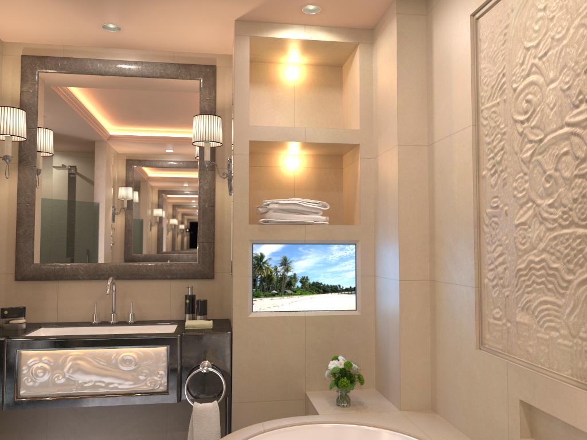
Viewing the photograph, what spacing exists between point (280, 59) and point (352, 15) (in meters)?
0.56

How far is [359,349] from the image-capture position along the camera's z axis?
2713 mm

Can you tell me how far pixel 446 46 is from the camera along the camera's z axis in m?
2.25

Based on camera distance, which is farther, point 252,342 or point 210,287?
point 210,287

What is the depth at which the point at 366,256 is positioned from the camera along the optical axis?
275cm

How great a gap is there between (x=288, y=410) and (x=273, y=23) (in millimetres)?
2053

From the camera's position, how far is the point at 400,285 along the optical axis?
2.38 meters

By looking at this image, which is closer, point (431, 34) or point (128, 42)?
point (431, 34)

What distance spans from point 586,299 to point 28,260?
9.08 ft

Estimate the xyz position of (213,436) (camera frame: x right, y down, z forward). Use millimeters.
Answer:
(-389, 1052, 2472)

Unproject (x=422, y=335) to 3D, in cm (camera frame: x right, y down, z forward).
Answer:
(60, 54, 238)

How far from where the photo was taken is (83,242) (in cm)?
298

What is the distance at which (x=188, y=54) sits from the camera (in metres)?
3.15

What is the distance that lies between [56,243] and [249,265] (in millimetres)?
1193

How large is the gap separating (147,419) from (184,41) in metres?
2.18

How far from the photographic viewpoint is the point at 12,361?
2.40 meters

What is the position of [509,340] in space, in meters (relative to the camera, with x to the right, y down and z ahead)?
(0.76, 0.43, 1.79)

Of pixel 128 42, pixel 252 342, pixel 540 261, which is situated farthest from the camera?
pixel 128 42

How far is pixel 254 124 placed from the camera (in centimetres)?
307

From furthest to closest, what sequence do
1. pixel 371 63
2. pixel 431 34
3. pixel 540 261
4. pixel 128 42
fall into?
pixel 128 42 > pixel 371 63 > pixel 431 34 > pixel 540 261

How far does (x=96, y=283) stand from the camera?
300 centimetres

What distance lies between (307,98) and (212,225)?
969 millimetres
